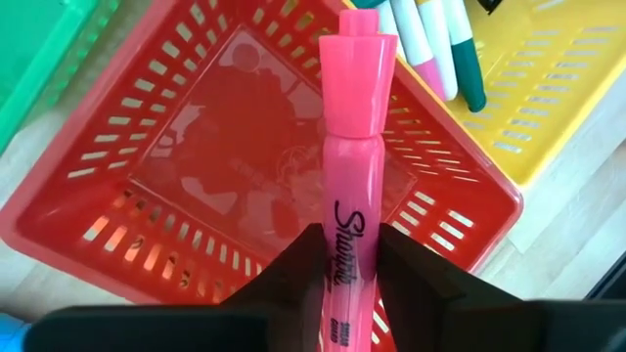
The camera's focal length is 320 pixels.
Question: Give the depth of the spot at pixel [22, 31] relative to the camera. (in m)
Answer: Maybe 0.123 meters.

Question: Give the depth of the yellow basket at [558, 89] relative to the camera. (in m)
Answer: Maybe 0.149 meters.

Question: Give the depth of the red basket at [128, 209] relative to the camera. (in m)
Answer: Maybe 0.134 meters.

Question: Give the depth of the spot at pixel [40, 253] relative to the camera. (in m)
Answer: Maybe 0.090 meters.

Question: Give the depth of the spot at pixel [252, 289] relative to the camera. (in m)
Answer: Maybe 0.064 meters.

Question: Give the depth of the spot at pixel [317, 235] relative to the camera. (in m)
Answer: Maybe 0.094 meters.

